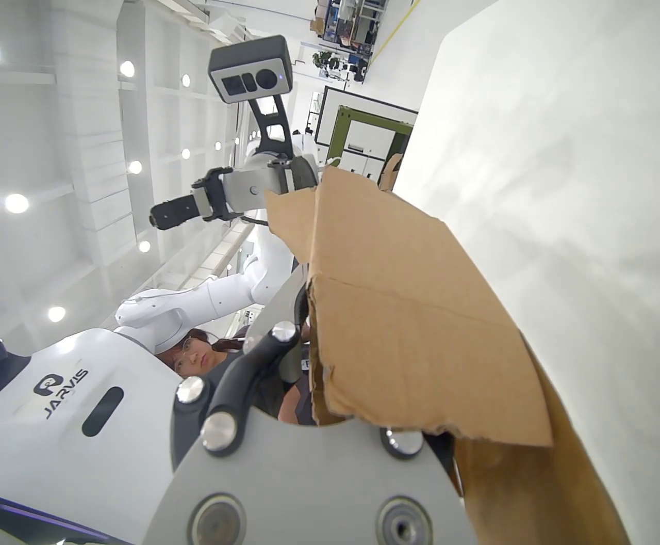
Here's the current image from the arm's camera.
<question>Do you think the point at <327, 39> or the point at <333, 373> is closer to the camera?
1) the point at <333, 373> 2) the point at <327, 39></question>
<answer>1</answer>
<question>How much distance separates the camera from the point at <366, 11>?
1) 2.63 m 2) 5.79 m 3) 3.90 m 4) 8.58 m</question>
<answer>3</answer>
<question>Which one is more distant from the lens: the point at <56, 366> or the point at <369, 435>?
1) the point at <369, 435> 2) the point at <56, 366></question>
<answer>2</answer>
